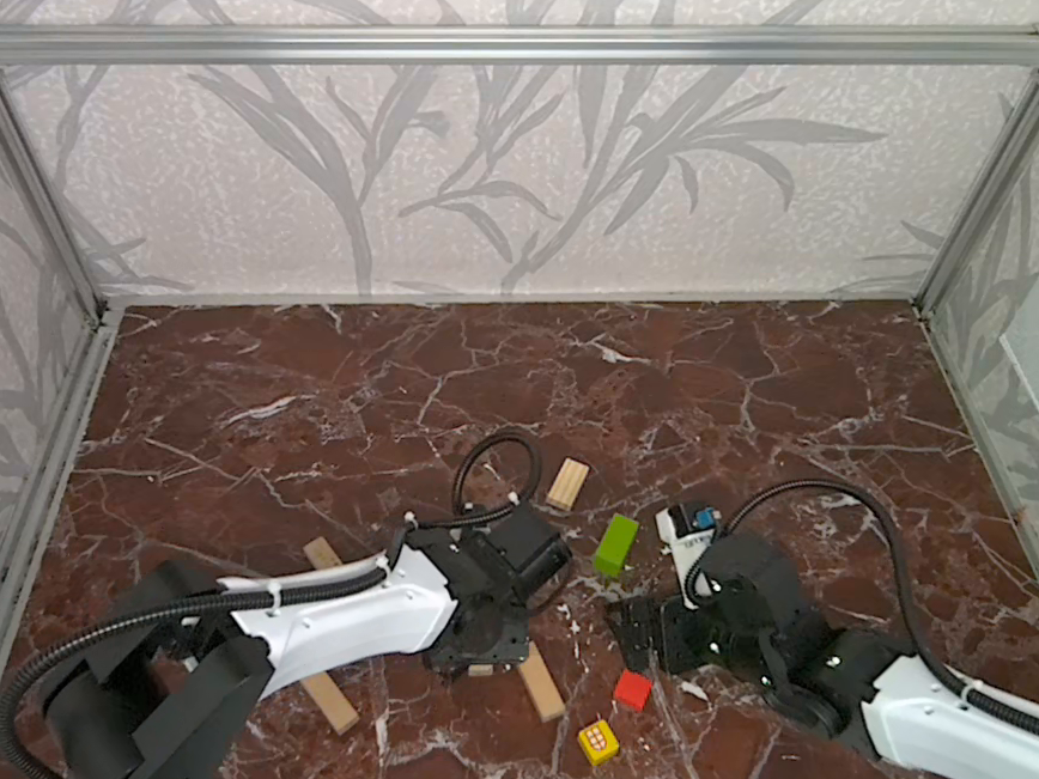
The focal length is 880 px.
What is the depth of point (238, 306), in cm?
126.1
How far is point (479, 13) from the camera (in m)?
0.968
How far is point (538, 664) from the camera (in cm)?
89.9
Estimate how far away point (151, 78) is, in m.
1.017
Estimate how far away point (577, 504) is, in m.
1.033
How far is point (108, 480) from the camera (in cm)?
105.5
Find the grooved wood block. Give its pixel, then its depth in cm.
(572, 474), 104.2 cm
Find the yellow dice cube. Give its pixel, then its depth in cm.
(599, 742), 83.9 cm
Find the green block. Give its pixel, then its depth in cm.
(615, 542), 97.7 cm
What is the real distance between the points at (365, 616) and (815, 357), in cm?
84.5
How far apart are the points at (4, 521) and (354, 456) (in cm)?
42.9
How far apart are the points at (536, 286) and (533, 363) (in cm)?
14.4
